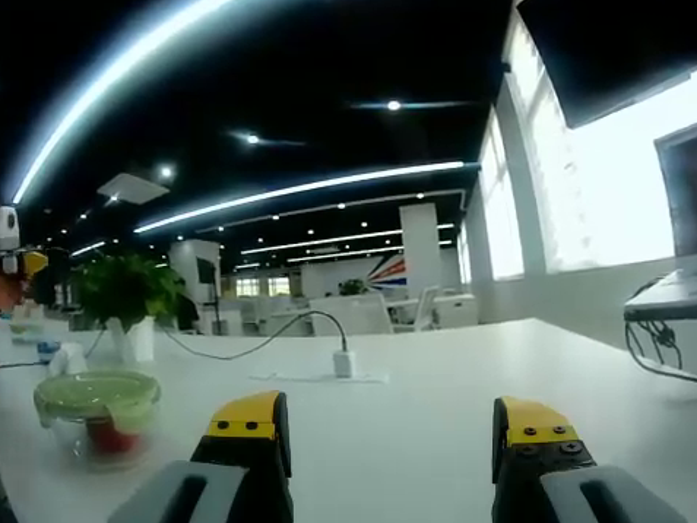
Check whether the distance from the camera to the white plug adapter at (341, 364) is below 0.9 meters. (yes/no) yes
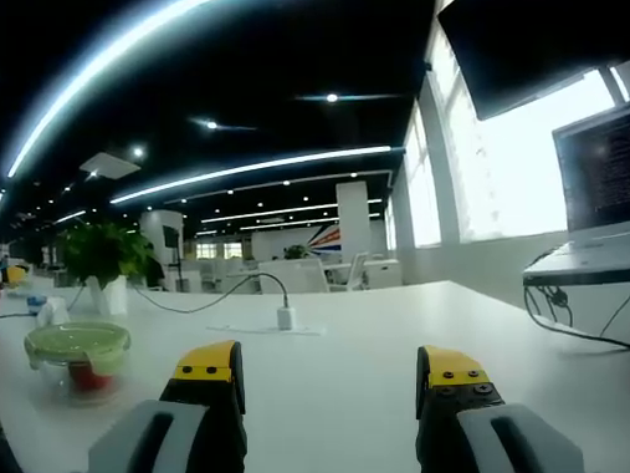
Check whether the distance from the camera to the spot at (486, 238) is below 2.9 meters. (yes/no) yes
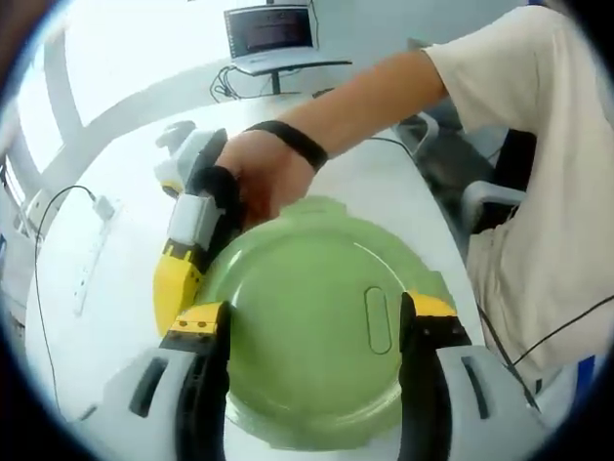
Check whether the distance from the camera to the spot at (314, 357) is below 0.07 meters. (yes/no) no
